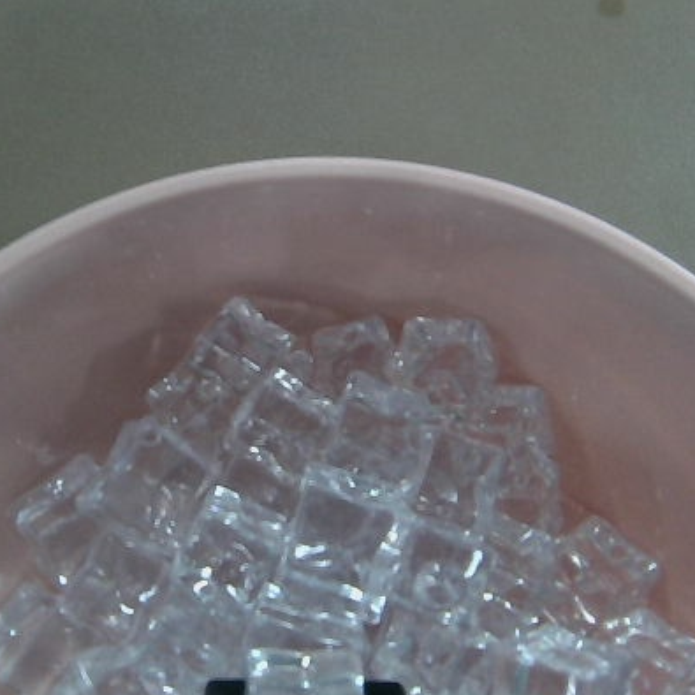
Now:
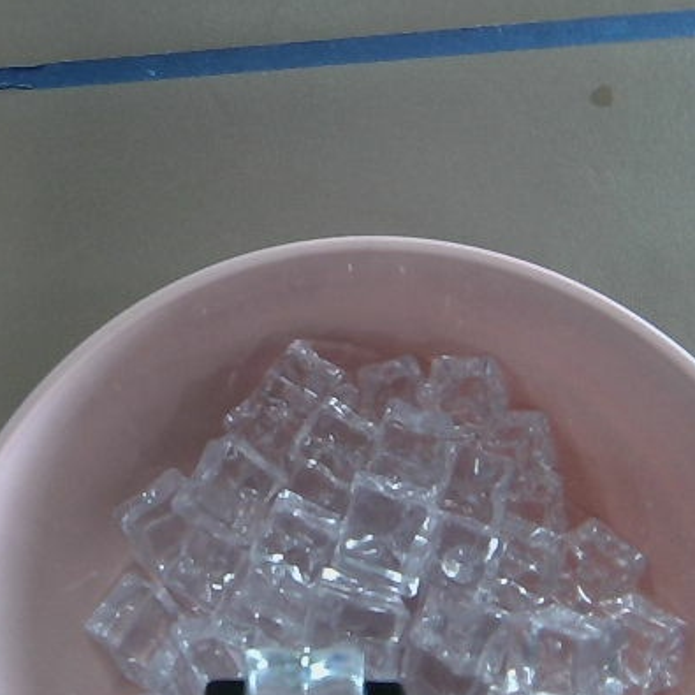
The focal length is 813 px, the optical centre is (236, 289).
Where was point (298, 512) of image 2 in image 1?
[232, 519]
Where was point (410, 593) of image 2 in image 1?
[373, 618]
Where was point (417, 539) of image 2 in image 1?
[383, 548]
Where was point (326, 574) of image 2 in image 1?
[268, 591]
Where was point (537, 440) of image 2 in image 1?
[531, 422]
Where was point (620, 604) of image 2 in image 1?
[628, 625]
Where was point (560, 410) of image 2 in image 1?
[562, 387]
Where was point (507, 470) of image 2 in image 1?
[494, 460]
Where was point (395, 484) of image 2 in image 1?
[355, 480]
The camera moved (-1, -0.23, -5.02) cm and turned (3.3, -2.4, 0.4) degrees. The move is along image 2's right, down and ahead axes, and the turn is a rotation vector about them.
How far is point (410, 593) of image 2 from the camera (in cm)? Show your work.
Match in image 1: (373, 618)
Lens distortion: small
With the camera's turn undone = (373, 618) rotated by (-3.3, 2.4, -0.4) degrees = (415, 676)
Shift in y = 676 - 593 = 83 px
Pixels from centre = 676 - 289 = 387 px
Depth = (focal length * move down - pixels from centre * move ahead) / shift = (813 * (-0.23) - 387 * (-5.02)) / 83 = (-186.99 - (-1942.74)) / 83 = 1755.75 / 83 = 21.2 cm
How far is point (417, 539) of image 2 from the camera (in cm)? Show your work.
Match in image 1: (383, 548)
Lens distortion: small
With the camera's turn undone = (383, 548) rotated by (-3.3, 2.4, -0.4) degrees = (424, 602)
Shift in y = 602 - 539 = 63 px
Pixels from centre = 602 - 289 = 313 px
Depth = (focal length * move down - pixels from centre * move ahead) / shift = (813 * (-0.23) - 313 * (-5.02)) / 63 = (-186.99 - (-1571.26)) / 63 = 1384.27 / 63 = 22.0 cm
